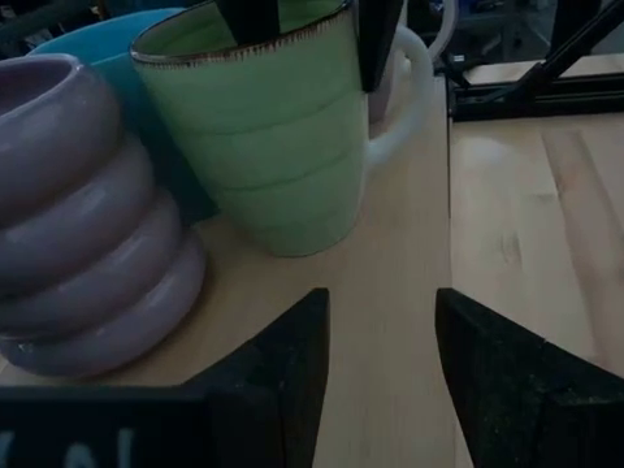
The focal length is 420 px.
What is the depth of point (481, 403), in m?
0.08
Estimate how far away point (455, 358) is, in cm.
9.1
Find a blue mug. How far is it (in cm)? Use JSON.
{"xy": [102, 39], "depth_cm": 23.5}
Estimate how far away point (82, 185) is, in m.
0.13
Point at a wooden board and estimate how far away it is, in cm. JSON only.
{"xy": [388, 261], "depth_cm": 19.4}
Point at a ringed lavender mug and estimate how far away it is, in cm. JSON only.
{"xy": [56, 221], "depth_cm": 12.5}
